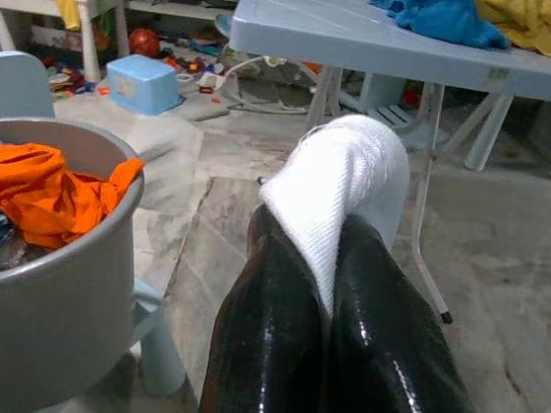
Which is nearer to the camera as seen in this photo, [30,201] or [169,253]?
[30,201]

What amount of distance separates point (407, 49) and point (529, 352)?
0.943m

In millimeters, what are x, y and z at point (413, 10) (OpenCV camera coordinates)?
(219, -311, 625)

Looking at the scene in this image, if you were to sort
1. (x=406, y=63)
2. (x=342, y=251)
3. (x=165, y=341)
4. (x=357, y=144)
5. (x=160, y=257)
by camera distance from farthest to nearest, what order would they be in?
(x=160, y=257) → (x=165, y=341) → (x=406, y=63) → (x=357, y=144) → (x=342, y=251)

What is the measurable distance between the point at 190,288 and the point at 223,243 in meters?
0.192

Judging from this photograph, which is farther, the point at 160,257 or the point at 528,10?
the point at 160,257

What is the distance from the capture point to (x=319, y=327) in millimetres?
61

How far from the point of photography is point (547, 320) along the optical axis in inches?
45.90

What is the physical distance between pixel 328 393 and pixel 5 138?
0.658 metres

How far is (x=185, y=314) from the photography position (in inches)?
40.42

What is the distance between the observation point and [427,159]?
1.111 metres

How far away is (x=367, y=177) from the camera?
0.281 ft

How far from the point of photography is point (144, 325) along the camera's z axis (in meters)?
0.695

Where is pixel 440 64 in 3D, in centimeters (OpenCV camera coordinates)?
(23.4, -20.1, 56.0)

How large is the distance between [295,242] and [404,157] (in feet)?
0.182

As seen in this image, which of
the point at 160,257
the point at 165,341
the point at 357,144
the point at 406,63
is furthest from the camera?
the point at 160,257

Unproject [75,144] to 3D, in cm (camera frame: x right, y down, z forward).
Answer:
(-29.1, -9.0, 59.2)

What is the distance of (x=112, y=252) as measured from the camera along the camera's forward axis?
1.469 feet

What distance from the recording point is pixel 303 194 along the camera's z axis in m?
0.076

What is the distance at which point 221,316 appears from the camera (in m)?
0.064

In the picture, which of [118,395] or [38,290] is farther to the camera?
[118,395]

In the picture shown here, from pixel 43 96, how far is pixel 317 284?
29.59 inches

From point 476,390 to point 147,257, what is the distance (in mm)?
915
